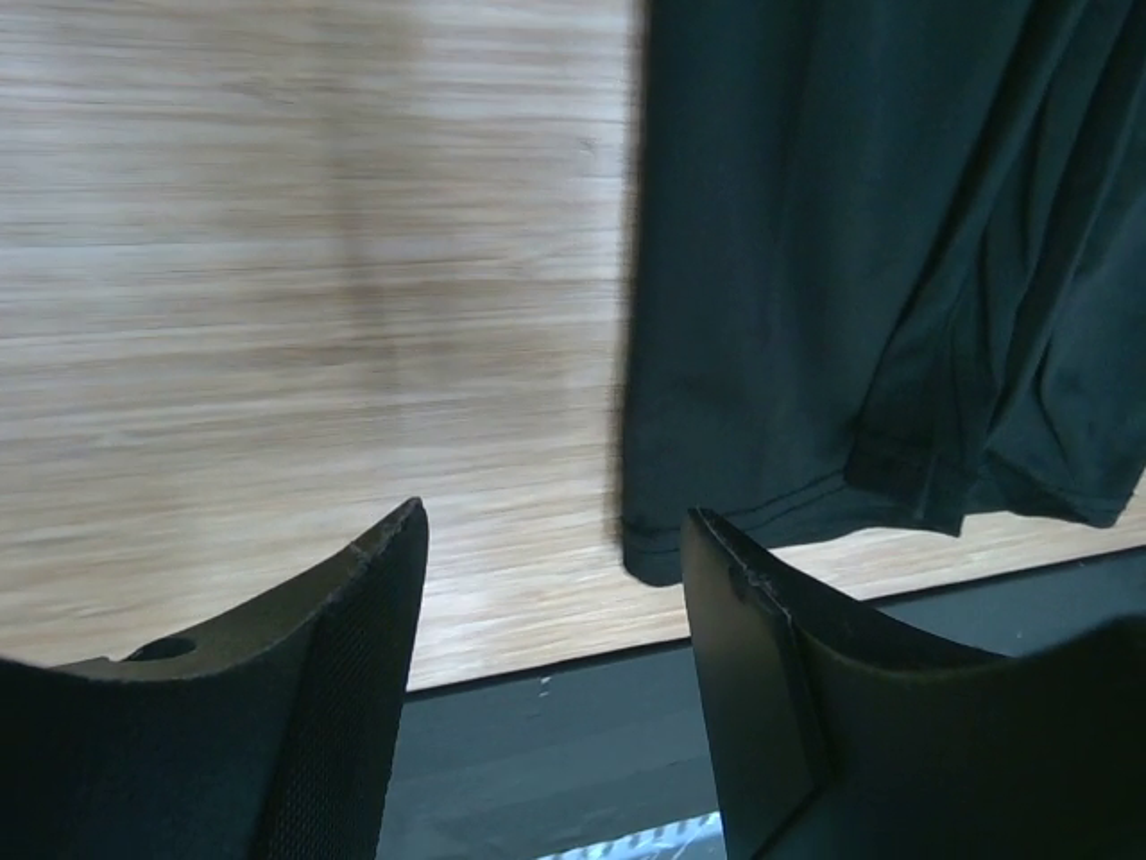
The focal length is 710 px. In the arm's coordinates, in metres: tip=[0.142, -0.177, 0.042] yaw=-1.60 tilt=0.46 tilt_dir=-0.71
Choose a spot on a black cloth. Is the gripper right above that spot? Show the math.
Black cloth: pixel (889, 330)
Where the gripper would land: (518, 440)
Error right in the image ≈ 0.106 m
Error up in the image ≈ 0.018 m
Image right, in the arm's axes = (cos(yaw), sin(yaw)) = (cos(-1.60), sin(-1.60)) = (-0.029, -1.000)
Image up, in the arm's axes = (-sin(yaw), cos(yaw)) = (1.000, -0.029)
Move = error right * image right + error up * image up = 0.106 * (-0.029, -1.000) + 0.018 * (1.000, -0.029) = (0.015, -0.107) m
Target = tip + move = (0.142, -0.177) + (0.015, -0.107) = (0.157, -0.284) m
Distance to move = sqrt(0.015^2 + (-0.107)^2) = 0.108 m
Lined up (within 0.02 m)? 0.108 >= 0.02, so no
